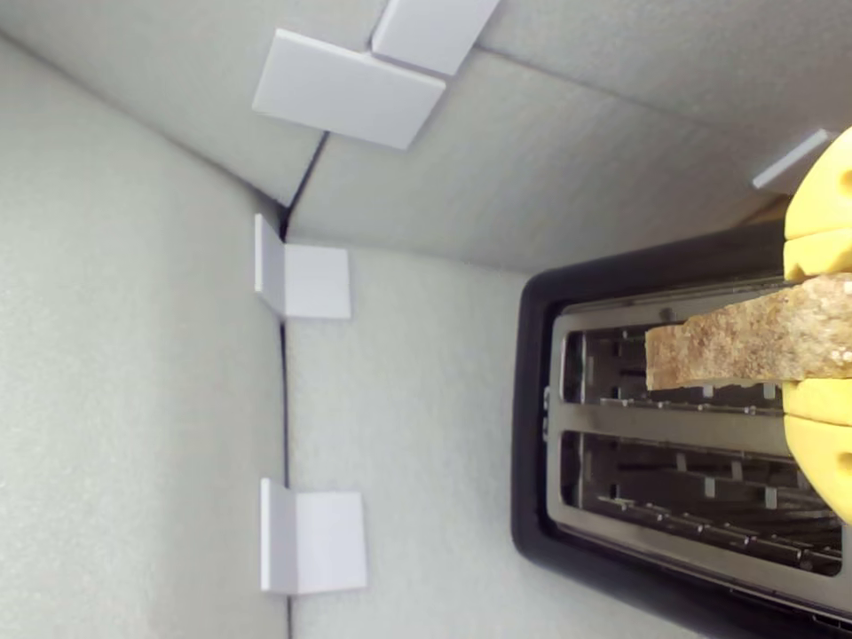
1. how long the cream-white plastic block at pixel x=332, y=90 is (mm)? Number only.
130
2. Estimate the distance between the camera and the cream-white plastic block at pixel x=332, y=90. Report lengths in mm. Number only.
498
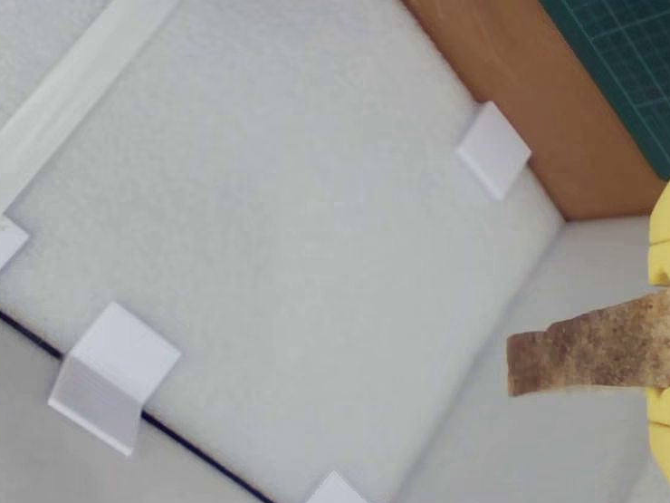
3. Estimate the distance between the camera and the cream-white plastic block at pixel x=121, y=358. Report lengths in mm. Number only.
558
